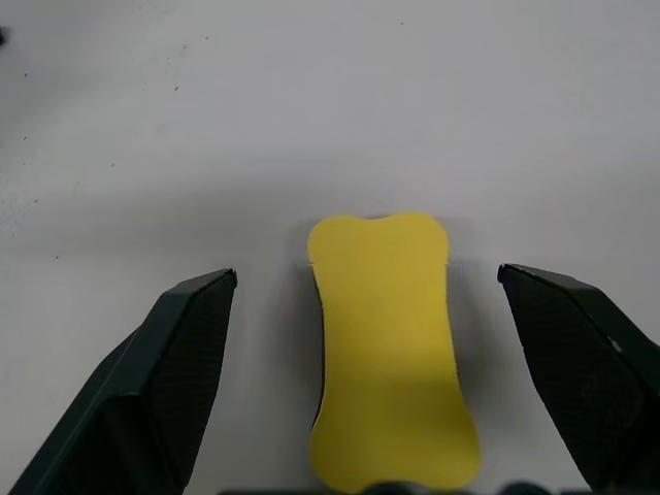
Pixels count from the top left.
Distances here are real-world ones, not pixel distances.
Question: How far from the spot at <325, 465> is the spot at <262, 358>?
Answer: Roughly 33 millimetres in a straight line.

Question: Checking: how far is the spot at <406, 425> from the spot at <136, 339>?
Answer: roughly 57 millimetres

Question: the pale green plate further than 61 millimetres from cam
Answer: I can't find the pale green plate in this picture.

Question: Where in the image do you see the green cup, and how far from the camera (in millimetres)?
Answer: I can't tell, because I don't see any green cup.

